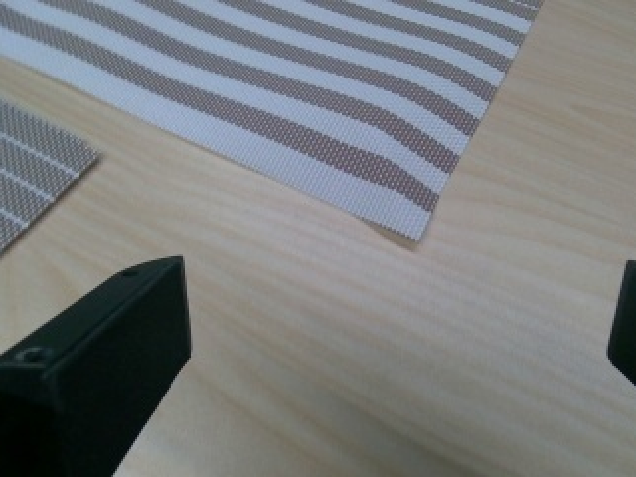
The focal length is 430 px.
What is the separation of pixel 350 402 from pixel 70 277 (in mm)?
107

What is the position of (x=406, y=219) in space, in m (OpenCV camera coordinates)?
(0.035, -0.007, 0.166)

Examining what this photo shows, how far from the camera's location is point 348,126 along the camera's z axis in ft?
0.62

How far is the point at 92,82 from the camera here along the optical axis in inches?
8.08

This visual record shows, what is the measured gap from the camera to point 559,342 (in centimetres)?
14.0

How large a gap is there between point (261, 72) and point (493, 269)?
0.453ft

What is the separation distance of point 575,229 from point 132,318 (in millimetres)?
158

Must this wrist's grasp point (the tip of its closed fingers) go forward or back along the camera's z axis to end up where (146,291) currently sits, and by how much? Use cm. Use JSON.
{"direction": "back", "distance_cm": 3.2}

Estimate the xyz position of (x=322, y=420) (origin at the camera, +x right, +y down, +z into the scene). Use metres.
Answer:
(0.002, 0.056, 0.134)

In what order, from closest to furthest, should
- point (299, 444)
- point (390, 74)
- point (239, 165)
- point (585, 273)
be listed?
point (299, 444) < point (585, 273) < point (239, 165) < point (390, 74)

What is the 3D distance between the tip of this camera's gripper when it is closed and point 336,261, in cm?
4.9

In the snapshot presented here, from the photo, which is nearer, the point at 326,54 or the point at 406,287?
the point at 406,287

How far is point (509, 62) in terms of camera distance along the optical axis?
0.21m

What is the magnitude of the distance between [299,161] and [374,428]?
0.11m

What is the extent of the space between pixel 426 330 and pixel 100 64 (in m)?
0.19

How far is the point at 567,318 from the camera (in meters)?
0.14

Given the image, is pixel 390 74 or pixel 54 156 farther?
pixel 390 74

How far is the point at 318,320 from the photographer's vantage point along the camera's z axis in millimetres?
148

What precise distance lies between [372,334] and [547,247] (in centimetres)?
7.6

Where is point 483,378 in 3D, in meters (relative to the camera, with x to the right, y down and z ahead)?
(0.054, 0.046, 0.136)

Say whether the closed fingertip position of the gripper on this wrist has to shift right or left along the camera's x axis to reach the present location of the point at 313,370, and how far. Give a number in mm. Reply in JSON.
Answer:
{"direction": "left", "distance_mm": 20}

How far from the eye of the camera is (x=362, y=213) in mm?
168

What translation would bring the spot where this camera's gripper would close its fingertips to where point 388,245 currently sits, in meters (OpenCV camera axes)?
(0.008, -0.004, 0.050)

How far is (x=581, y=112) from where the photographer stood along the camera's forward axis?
0.19 m

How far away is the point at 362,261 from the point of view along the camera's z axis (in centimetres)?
15.8

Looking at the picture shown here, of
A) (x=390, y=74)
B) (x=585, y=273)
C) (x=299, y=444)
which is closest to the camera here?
(x=299, y=444)
